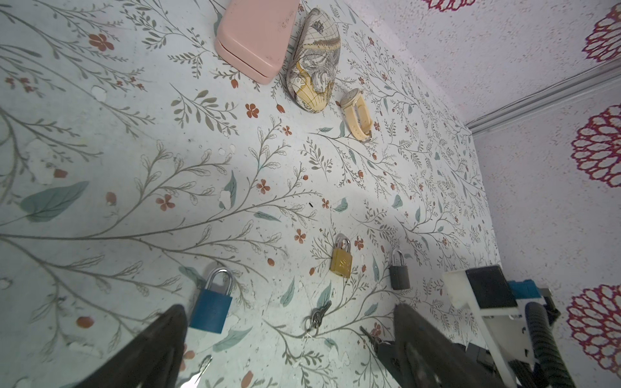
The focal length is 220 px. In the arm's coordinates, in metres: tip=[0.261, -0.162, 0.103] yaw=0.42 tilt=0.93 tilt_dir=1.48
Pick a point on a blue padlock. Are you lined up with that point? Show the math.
Blue padlock: pixel (212, 306)
Where the gripper would land if lowered vertically: (224, 296)
Offset right in the picture ≈ -0.008 m
Offset up in the picture ≈ -0.006 m
Picture right, in the arm's axes = (cos(yaw), sin(yaw)) = (cos(0.42), sin(0.42)) = (0.913, 0.408)
Picture up, in the arm's axes = (-sin(yaw), cos(yaw)) = (-0.408, 0.913)
Move = offset right * picture right + offset up * picture up = -0.008 * (0.913, 0.408) + (-0.006) * (-0.408, 0.913) = (-0.005, -0.009) m
Target = tip + move = (0.261, -0.162) + (-0.005, -0.009) = (0.256, -0.171) m
Length of the move = sqrt((-0.005)^2 + (-0.009)^2) = 0.010 m
Lined up (within 0.02 m)? 0.010 < 0.02, so yes
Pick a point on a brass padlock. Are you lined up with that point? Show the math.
Brass padlock: pixel (341, 256)
Where the gripper would land if lowered vertically: (224, 296)
Offset right in the picture ≈ 0.129 m
Offset up in the picture ≈ 0.029 m
Picture right, in the arm's axes = (cos(yaw), sin(yaw)) = (cos(0.42), sin(0.42)) = (0.913, 0.408)
Picture up, in the arm's axes = (-sin(yaw), cos(yaw)) = (-0.408, 0.913)
Move = offset right * picture right + offset up * picture up = 0.129 * (0.913, 0.408) + 0.029 * (-0.408, 0.913) = (0.106, 0.079) m
Target = tip + move = (0.261, -0.162) + (0.106, 0.079) = (0.367, -0.083) m
Length of the move = sqrt(0.106^2 + 0.079^2) = 0.132 m
Lined up (within 0.02 m)? 0.132 >= 0.02, so no
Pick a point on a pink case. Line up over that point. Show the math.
Pink case: pixel (255, 27)
Where the gripper would land if lowered vertically: (224, 296)
Offset right in the picture ≈ 0.004 m
Offset up in the picture ≈ 0.240 m
Picture right, in the arm's axes = (cos(yaw), sin(yaw)) = (cos(0.42), sin(0.42)) = (0.913, 0.408)
Picture up, in the arm's axes = (-sin(yaw), cos(yaw)) = (-0.408, 0.913)
Move = offset right * picture right + offset up * picture up = 0.004 * (0.913, 0.408) + 0.240 * (-0.408, 0.913) = (-0.094, 0.221) m
Target = tip + move = (0.261, -0.162) + (-0.094, 0.221) = (0.167, 0.059) m
Length of the move = sqrt((-0.094)^2 + 0.221^2) = 0.240 m
Lined up to begin with (within 0.02 m)? 0.240 >= 0.02, so no
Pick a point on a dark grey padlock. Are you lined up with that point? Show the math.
Dark grey padlock: pixel (399, 276)
Where the gripper would land if lowered vertically: (224, 296)
Offset right in the picture ≈ 0.236 m
Offset up in the picture ≈ 0.006 m
Picture right, in the arm's axes = (cos(yaw), sin(yaw)) = (cos(0.42), sin(0.42)) = (0.913, 0.408)
Picture up, in the arm's axes = (-sin(yaw), cos(yaw)) = (-0.408, 0.913)
Move = offset right * picture right + offset up * picture up = 0.236 * (0.913, 0.408) + 0.006 * (-0.408, 0.913) = (0.213, 0.102) m
Target = tip + move = (0.261, -0.162) + (0.213, 0.102) = (0.474, -0.060) m
Length of the move = sqrt(0.213^2 + 0.102^2) = 0.236 m
Lined up (within 0.02 m)? 0.236 >= 0.02, so no
